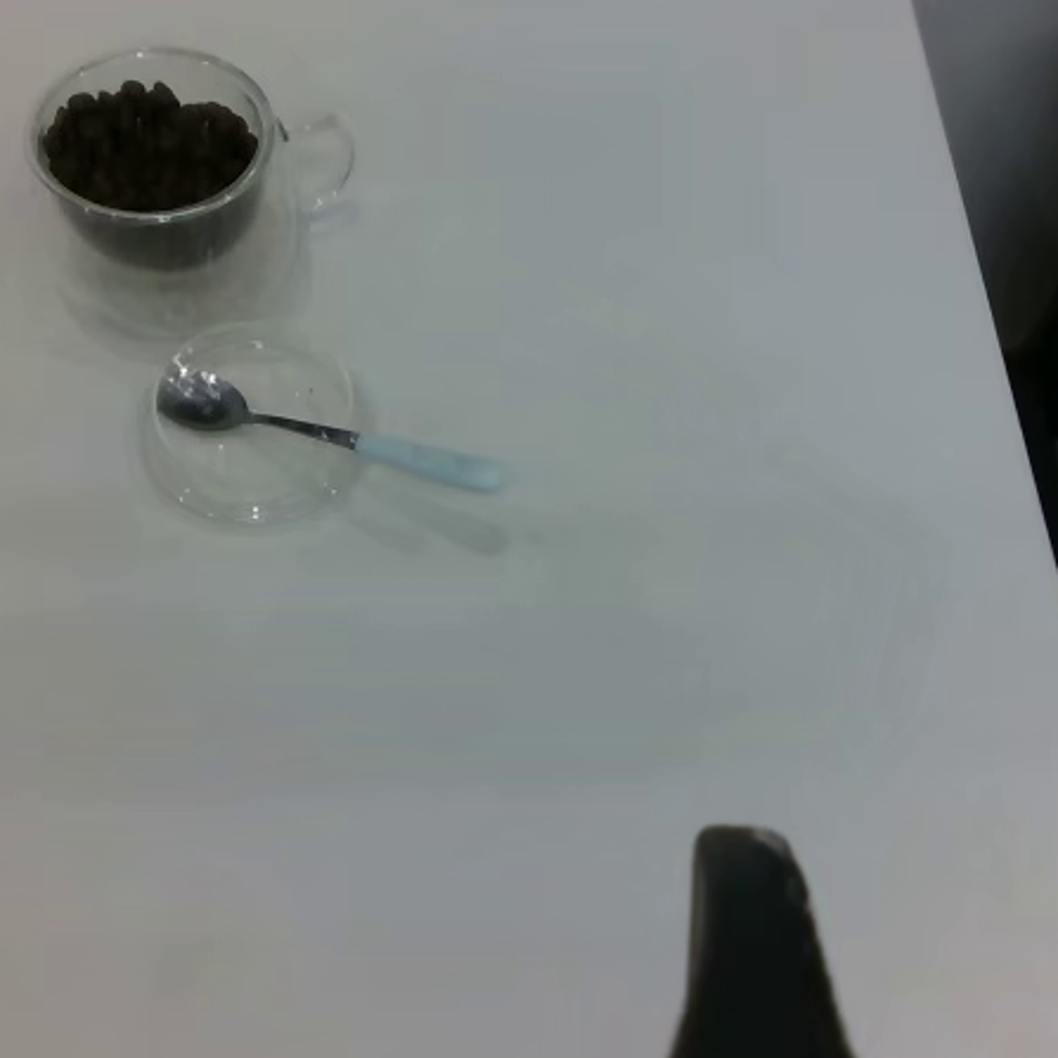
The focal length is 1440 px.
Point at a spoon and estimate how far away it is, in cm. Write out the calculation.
Location: (197, 401)
Edges: (160, 390), (506, 477)
Span in the image = sqrt((506 - 160)^2 + (477 - 390)^2) = 357 px
Actual span ≈ 13.6 cm
Distance = focal length * actual span / span in the image = 1440 * 13.6 / 357 = 54.9 cm
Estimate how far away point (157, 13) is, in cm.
66.2
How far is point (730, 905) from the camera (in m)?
0.110
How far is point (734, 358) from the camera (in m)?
0.582
